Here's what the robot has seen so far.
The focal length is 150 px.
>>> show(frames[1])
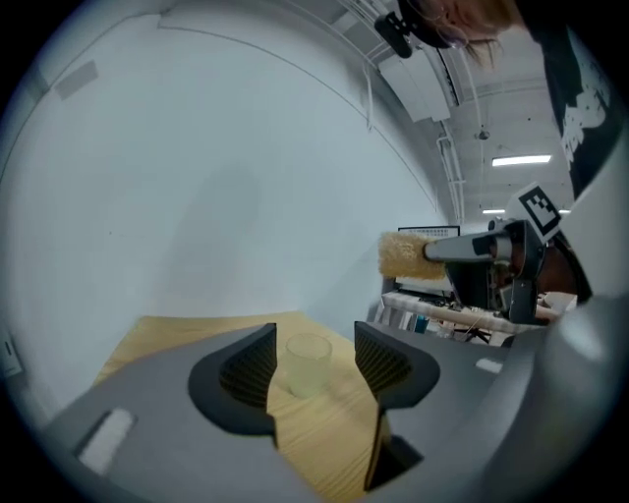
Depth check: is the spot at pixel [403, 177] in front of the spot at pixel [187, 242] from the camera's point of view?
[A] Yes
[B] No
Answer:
B
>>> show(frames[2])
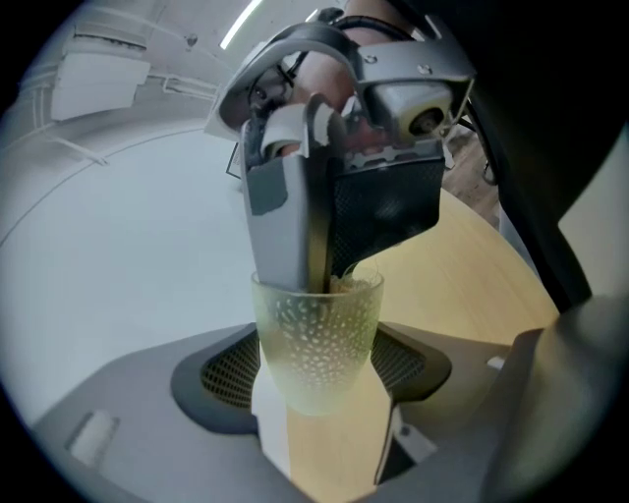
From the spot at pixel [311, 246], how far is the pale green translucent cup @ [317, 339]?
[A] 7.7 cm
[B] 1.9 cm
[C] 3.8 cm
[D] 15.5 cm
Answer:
C
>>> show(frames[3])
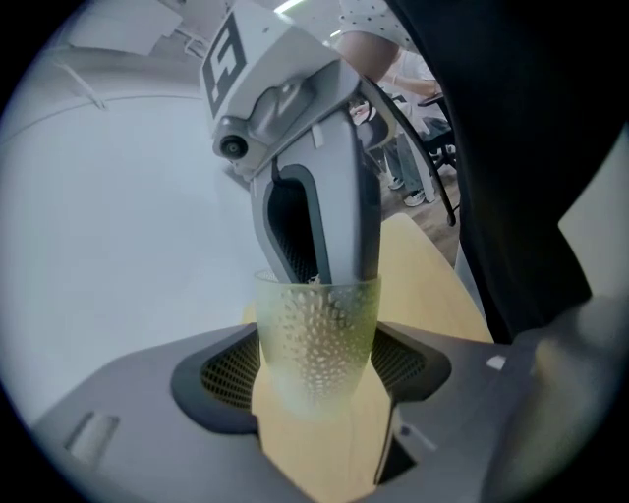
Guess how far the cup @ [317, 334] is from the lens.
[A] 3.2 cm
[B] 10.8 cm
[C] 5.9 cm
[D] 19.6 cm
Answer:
C
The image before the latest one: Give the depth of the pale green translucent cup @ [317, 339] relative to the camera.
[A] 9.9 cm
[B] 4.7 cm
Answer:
B
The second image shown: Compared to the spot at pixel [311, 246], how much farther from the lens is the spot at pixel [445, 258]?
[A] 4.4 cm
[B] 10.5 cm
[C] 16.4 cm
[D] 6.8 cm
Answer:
C
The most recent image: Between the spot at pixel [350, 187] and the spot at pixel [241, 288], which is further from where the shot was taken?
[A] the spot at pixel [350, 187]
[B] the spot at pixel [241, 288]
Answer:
B
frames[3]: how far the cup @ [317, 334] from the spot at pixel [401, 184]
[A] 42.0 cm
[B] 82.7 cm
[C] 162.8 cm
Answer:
C
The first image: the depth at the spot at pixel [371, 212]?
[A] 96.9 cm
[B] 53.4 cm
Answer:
A
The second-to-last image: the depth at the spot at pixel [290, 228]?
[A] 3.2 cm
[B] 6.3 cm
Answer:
B
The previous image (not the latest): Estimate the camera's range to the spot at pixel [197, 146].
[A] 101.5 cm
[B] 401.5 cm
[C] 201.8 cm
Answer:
A
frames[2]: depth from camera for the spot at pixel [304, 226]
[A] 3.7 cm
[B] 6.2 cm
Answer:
B
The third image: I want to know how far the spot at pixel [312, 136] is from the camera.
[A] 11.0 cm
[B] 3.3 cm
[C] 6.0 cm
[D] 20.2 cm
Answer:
C
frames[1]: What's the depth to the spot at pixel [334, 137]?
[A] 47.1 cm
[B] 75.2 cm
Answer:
B
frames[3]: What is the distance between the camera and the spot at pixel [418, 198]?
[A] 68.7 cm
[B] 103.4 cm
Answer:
B
